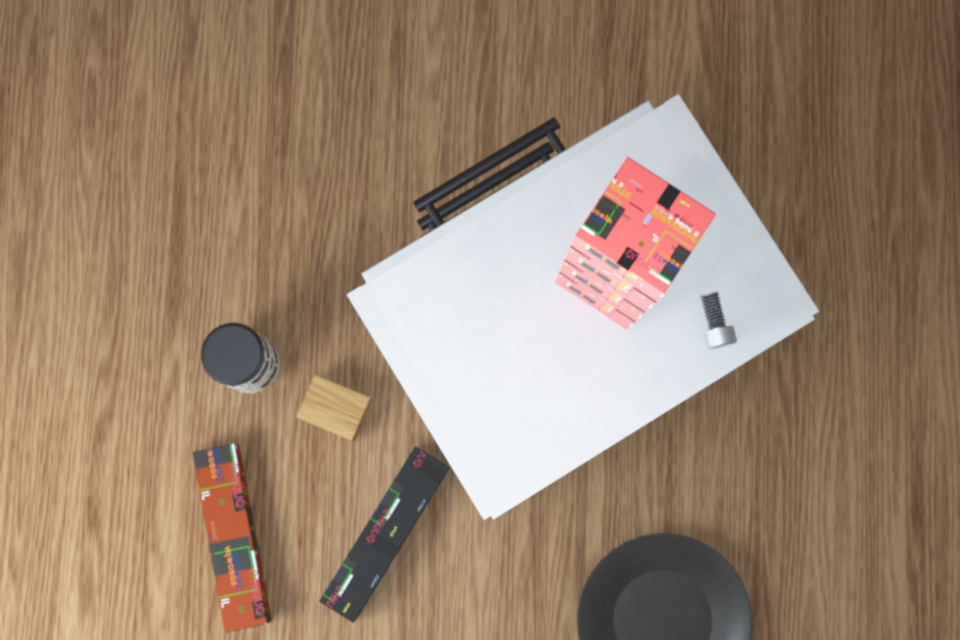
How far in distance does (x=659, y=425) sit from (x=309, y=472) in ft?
1.29

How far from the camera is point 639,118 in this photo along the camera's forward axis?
1.16 m

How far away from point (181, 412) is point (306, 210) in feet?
0.87

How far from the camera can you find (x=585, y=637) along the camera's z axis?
150.6cm

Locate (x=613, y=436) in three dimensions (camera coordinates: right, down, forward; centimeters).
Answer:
(10.7, 9.3, 111.2)

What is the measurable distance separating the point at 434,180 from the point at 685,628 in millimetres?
572

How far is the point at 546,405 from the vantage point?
1115 millimetres

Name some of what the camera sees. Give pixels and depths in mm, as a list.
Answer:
- can (239, 358): 1433 mm
- block (334, 407): 1516 mm

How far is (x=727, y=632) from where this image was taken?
151.4 centimetres

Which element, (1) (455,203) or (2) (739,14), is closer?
(1) (455,203)

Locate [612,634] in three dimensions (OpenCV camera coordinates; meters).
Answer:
(0.145, 0.344, 1.518)

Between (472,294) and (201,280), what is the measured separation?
0.54 metres

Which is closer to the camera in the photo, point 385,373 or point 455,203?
point 455,203

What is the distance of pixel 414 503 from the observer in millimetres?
1499

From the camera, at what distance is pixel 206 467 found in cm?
150.6

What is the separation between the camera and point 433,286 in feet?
3.69

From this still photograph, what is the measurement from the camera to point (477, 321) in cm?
112.2

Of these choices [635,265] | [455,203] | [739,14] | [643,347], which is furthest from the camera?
[739,14]
